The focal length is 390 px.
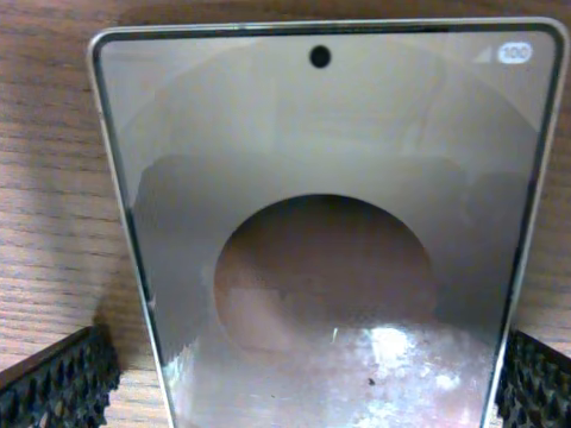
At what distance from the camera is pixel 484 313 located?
79 mm

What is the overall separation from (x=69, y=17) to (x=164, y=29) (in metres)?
0.022

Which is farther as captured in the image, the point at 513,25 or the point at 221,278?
the point at 221,278

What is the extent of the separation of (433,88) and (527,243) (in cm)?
3.7

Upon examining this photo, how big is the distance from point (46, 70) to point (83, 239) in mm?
36

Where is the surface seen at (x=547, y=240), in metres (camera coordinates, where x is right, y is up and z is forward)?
(0.058, -0.006, 0.080)

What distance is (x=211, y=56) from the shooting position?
0.213ft

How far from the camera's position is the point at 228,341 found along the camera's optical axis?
0.088m

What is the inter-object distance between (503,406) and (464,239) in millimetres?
48

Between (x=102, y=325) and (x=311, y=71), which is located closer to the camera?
(x=311, y=71)

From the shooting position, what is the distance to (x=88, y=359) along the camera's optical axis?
88mm

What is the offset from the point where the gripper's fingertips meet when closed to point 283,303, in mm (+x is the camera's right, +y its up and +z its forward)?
(-6, 15, -12)

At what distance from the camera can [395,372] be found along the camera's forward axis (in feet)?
0.287

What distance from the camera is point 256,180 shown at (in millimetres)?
72

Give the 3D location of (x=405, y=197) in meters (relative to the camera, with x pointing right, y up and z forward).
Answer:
(0.023, 0.003, 0.071)

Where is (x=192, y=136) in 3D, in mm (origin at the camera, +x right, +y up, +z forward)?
(-16, 14, 70)

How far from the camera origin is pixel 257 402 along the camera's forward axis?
9.4 cm

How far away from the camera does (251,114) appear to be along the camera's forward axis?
0.223 feet

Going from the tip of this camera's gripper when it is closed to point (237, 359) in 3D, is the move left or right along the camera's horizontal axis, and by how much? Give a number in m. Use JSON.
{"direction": "left", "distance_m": 0.017}

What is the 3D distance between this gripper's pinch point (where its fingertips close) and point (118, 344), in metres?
0.049

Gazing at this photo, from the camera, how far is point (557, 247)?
8.1 centimetres

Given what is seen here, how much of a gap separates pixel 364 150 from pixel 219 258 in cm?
3.6

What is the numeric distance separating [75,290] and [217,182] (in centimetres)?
5.0
